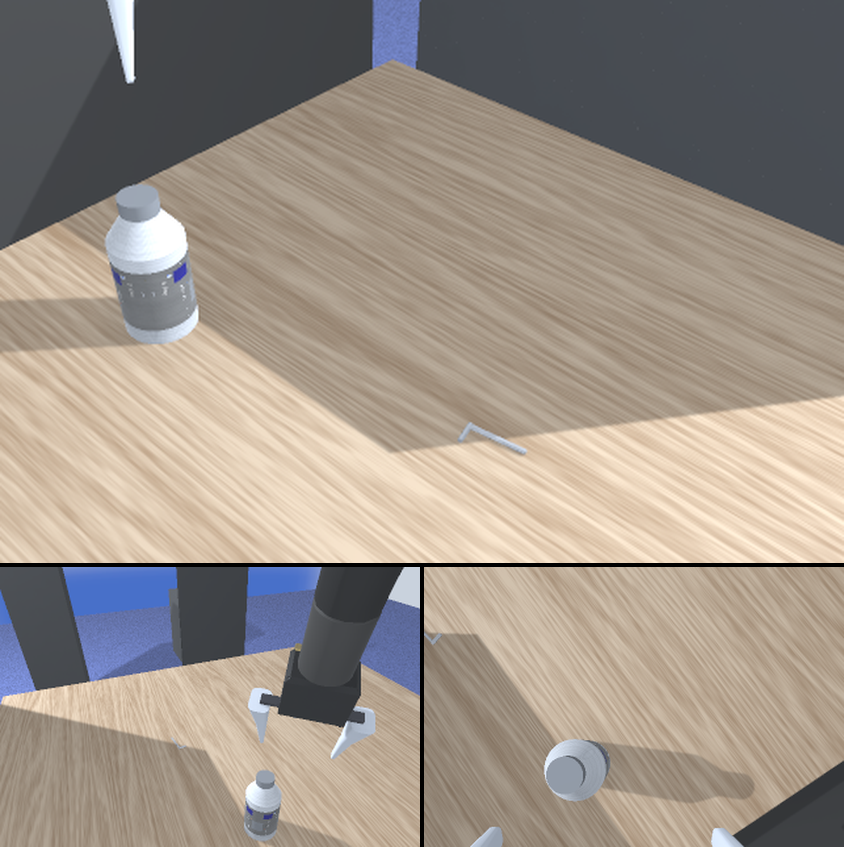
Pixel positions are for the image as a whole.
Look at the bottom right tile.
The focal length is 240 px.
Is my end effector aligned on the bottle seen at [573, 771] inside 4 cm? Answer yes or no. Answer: yes
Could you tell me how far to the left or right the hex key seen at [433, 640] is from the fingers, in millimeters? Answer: 240 left
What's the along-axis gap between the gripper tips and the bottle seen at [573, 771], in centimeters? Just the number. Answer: 8.3
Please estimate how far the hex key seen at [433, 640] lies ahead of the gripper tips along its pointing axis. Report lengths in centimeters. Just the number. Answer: 26.7
